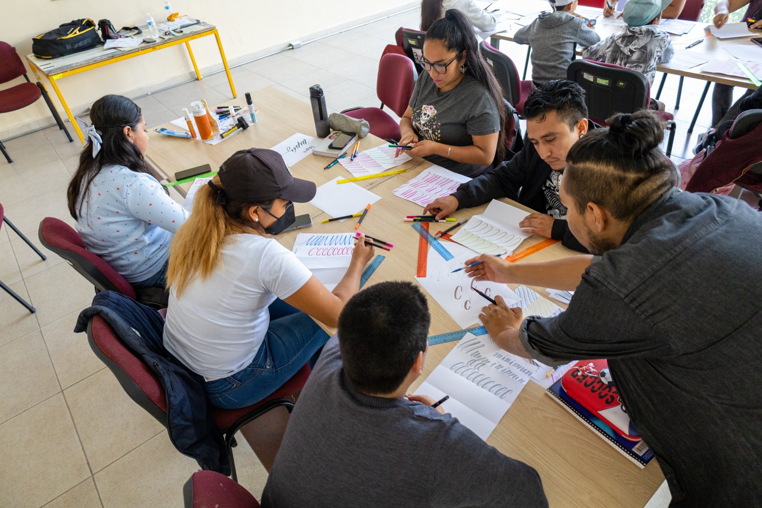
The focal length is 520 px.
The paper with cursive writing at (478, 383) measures 21.2 cm across.
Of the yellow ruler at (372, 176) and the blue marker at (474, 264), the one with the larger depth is the yellow ruler.
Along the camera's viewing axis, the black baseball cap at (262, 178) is 120.6 cm out.
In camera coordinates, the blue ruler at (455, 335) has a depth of 119.6 cm.
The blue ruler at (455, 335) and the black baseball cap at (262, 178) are 57.8 cm apart.
